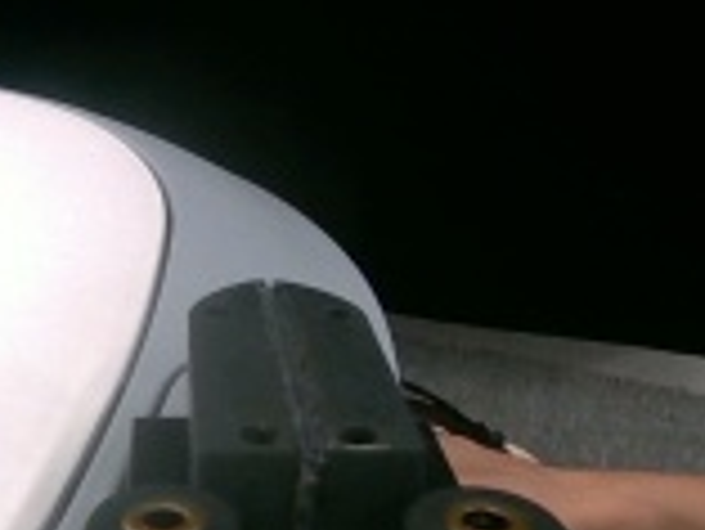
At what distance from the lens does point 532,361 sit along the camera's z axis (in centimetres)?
136.8

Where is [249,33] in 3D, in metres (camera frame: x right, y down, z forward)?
(-0.125, -0.272, 1.155)

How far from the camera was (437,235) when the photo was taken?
1267 millimetres

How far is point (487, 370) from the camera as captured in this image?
1.338 m

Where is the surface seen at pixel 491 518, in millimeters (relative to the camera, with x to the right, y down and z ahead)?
(10, 19, 76)

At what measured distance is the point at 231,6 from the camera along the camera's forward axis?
1.140 meters

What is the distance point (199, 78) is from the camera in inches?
46.91

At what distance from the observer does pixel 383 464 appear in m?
0.082

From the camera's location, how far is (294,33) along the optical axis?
3.771 ft

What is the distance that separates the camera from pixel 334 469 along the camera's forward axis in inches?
3.20

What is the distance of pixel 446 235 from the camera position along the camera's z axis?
4.151ft

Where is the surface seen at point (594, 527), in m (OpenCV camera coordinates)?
(0.083, 0.093, 0.358)
